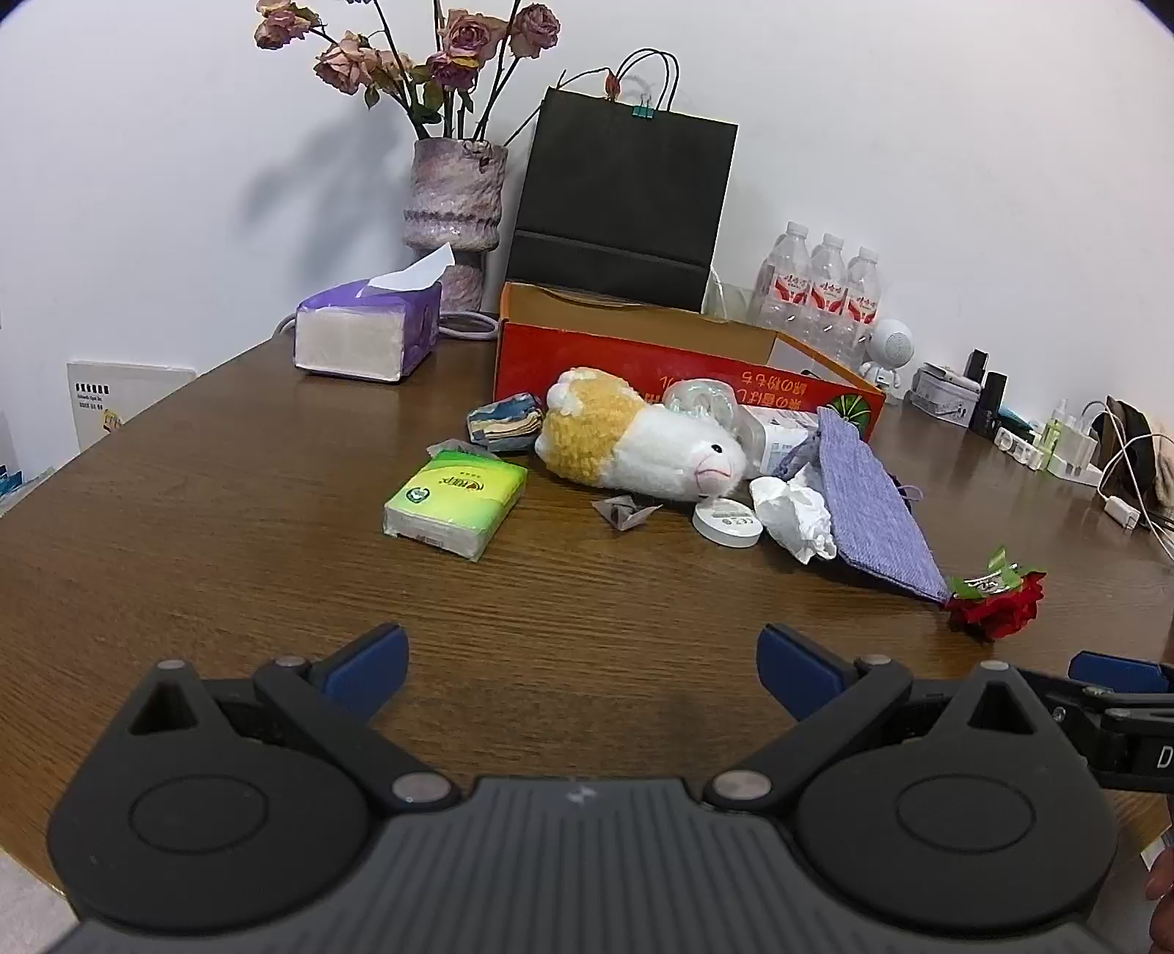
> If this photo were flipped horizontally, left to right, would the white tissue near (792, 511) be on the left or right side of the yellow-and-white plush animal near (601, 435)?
left
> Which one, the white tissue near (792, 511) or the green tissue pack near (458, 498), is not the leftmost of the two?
the white tissue
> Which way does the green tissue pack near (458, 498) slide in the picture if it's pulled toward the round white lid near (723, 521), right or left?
right
